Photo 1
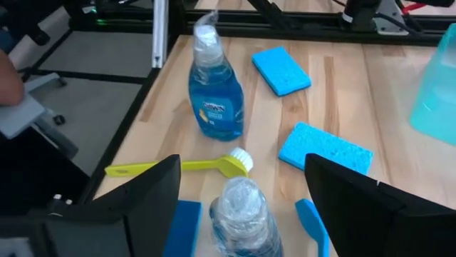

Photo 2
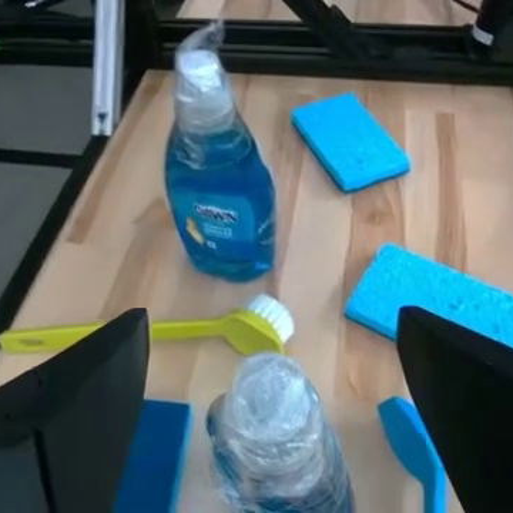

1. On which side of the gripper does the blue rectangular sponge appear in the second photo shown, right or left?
right
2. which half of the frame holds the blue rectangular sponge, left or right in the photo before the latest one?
right
